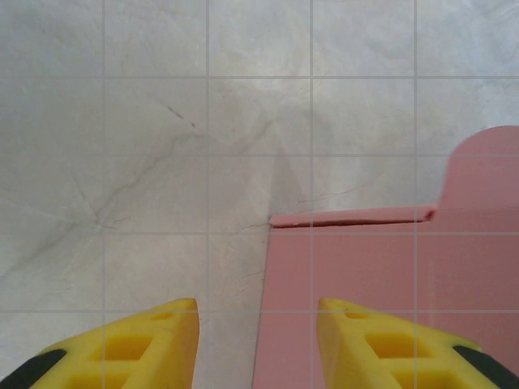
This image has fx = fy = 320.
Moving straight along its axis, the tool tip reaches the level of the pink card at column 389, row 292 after 2.1 cm.
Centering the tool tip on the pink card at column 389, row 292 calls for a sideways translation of 4.9 cm right.
